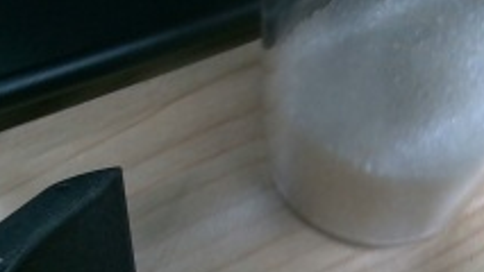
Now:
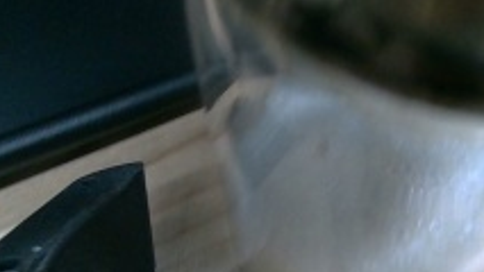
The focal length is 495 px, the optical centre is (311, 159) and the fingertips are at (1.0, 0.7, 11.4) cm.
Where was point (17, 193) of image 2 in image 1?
[68, 116]
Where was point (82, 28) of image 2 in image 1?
out of view
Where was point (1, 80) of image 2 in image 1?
[56, 11]
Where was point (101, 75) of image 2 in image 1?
[147, 9]
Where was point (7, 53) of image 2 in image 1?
out of view
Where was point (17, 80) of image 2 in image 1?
[70, 11]
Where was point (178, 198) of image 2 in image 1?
[214, 123]
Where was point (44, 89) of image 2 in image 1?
[96, 19]
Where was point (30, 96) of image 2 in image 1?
[83, 26]
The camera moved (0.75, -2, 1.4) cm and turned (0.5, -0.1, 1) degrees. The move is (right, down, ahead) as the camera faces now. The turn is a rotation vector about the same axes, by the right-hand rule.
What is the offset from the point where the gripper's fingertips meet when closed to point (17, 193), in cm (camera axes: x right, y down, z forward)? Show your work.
Same point in image 1: (68, 116)
Lens distortion: small
Corrected for the turn = (68, 116) rotated by (-0.5, 0.1, -1) degrees = (69, 125)
Disparity in y = 125 - 193 = -68 px
Pixels from centre = 125 - 159 = -34 px
Depth = (focal length * move down - pixels from centre * move ahead) / disparity = (495 * (-2) - (-34) * 1.4) / (-68) = (-990 - (-47.6)) / (-68) = -942.4 / (-68) = 13.9 cm
Right of the camera = (x - centre x) * depth / focal length = (17 - 311) * 13.9 / 495 = -8.3 cm
Down from the camera = (y - centre y) * depth / focal length = (193 - 159) * 13.9 / 495 = 1.0 cm
From the fingertips = (right, down, depth) - fingertips = (-8.3, 1.0, 13.9) - (1.0, 0.7, 11.4) = (-9.3, 0.3, 2.5) cm
Would the fingertips close on that exact spot? no
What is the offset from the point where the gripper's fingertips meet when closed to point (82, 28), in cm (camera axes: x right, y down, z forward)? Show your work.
Same point in image 1: out of view, so can't triangulate
Depth ≈ 14.1 cm
Right of the camera = (x - centre x) * depth / focal length = (82 - 311) * 14.1 / 495 = -6.5 cm
Down from the camera = (y - centre y) * depth / focal length = (28 - 159) * 14.1 / 495 = -3.7 cm
From the fingertips = (right, down, depth) - fingertips = (-6.5, -3.7, 14.1) - (1.0, 0.7, 11.4) = (-7.5, -4.4, 2.7) cm
Would the fingertips close on that exact spot? no
